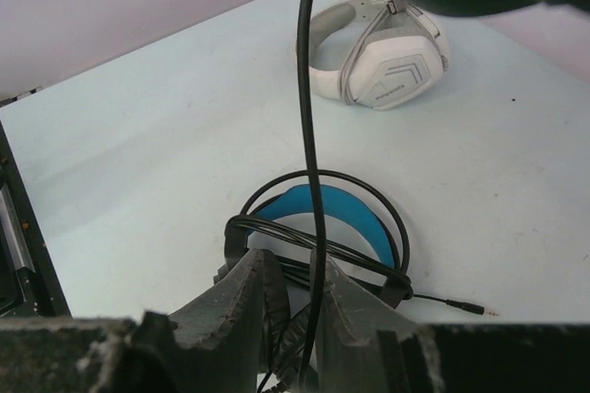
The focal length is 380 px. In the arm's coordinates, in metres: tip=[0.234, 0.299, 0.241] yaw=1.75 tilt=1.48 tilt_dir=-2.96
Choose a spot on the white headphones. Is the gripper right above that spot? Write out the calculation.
White headphones: pixel (396, 63)
Going straight down, the gripper lands at: (299, 348)
Offset right in the image ≈ 0.119 m
Offset up in the image ≈ 0.315 m
Image right, in the arm's axes = (cos(yaw), sin(yaw)) = (cos(1.75), sin(1.75)) = (-0.178, 0.984)
Image up, in the arm's axes = (-sin(yaw), cos(yaw)) = (-0.984, -0.178)
Move = offset right · image right + offset up · image up = 0.119 · (-0.178, 0.984) + 0.315 · (-0.984, -0.178) = (-0.331, 0.061) m
New position = tip + move = (0.234, 0.299) + (-0.331, 0.061) = (-0.097, 0.360) m
Distance to move = √((-0.331)² + 0.061²) = 0.337 m
Lined up (within 0.02 m)? 0.337 ≥ 0.02, so no
